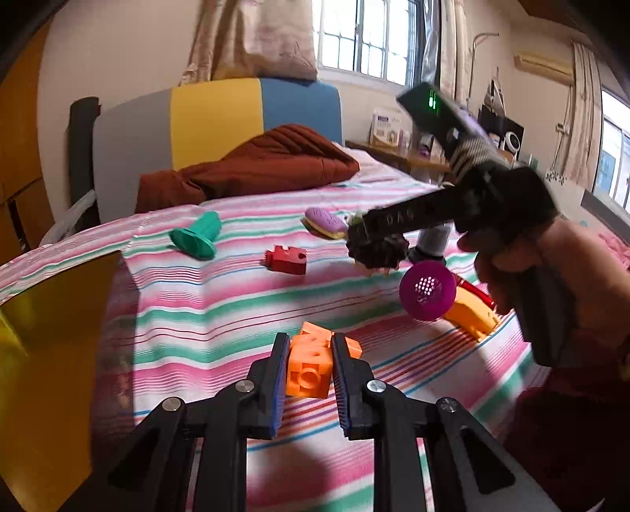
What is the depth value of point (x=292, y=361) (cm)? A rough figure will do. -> 10 cm.
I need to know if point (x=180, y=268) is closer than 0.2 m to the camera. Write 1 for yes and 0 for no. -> 0
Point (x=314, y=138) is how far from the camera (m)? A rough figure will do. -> 0.55 m.
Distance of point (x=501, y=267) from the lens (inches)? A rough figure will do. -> 5 in.
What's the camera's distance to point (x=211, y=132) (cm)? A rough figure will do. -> 76 cm.
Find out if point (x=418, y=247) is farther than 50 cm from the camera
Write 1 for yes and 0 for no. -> 0
